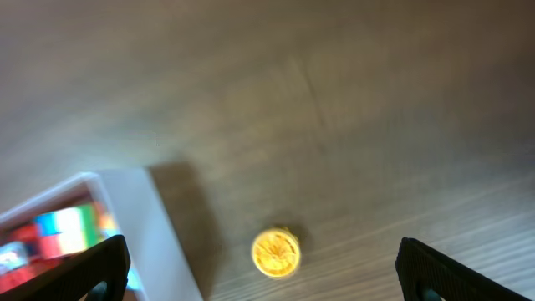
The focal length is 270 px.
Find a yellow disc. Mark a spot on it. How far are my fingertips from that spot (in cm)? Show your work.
Where the fingertips would meet: at (264, 249), depth ≈ 9.5 cm
Yellow disc: at (276, 252), depth ≈ 28.9 cm
Ahead = object depth − fingertip depth = 28.9 − 9.5 = 19.4 cm
Right of the fingertips ≈ 1.2 cm
Down from the fingertips ≈ 7.5 cm
Total distance = √(ahead² + right² + down²) = √(19.4² + 1.2² + 7.5²) = 20.8 cm
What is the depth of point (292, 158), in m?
0.312
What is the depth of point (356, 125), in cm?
30.2
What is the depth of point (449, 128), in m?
0.287
